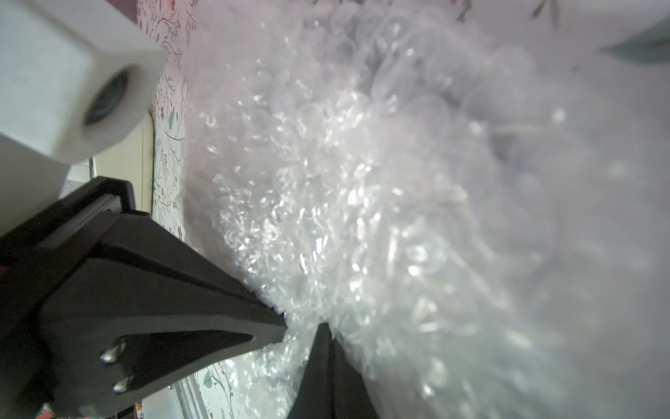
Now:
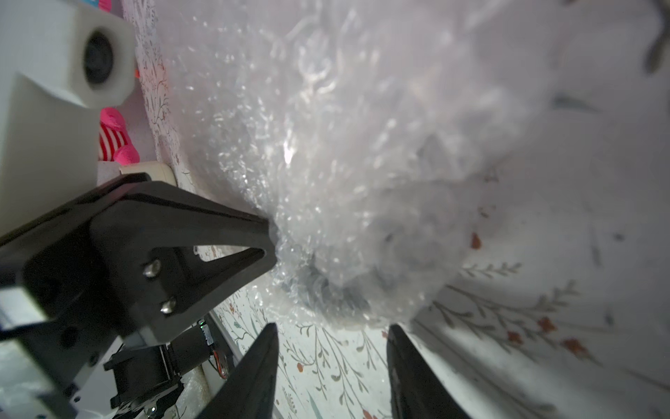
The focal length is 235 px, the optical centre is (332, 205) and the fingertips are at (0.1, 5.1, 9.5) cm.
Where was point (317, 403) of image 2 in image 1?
out of view
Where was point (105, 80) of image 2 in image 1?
[106, 117]
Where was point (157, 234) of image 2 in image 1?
[130, 323]
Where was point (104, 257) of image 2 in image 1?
[52, 345]
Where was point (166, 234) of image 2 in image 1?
[143, 322]
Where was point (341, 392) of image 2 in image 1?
out of view
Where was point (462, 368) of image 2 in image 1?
out of view
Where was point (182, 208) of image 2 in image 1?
[167, 275]
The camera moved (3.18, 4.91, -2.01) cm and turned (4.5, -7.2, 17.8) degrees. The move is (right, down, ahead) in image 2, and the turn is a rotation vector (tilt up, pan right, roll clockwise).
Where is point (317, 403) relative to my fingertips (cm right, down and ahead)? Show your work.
Match in image 1: out of view, so can't triangulate
Depth by eye ≈ 18.5 cm
Right of the camera ≈ -1.2 cm
Down from the camera ≈ 14.6 cm
Offset = (right, down, depth) − fingertips = (-1.2, 14.6, 18.5) − (0.1, 5.1, 9.5) = (-1.3, 9.5, 9.0) cm
Is that point where the fingertips would close? no
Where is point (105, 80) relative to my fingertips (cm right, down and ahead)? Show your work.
Match in image 1: (106, 117)
Lens distortion: small
With the camera's turn undone = (106, 117) rotated by (-4.5, 7.2, -17.8) degrees = (148, 205)
Disparity in y = 205 − 80 = 125 px
Pixels from centre = 205 − 205 = 0 px
Depth = (focal length × move down − pixels from centre × move ahead) ÷ disparity = (235 × 4.91 − 0 × (-2.01)) ÷ 125 = (1153.85 − 0) ÷ 125 = 1153.85 ÷ 125 = 9.2 cm
Right of the camera ≈ -8.9 cm
Down from the camera ≈ -4.6 cm
Offset = (right, down, depth) − fingertips = (-8.9, -4.6, 9.2) − (0.1, 5.1, 9.5) = (-9.0, -9.7, -0.3) cm
Is that point where the fingertips would close? no
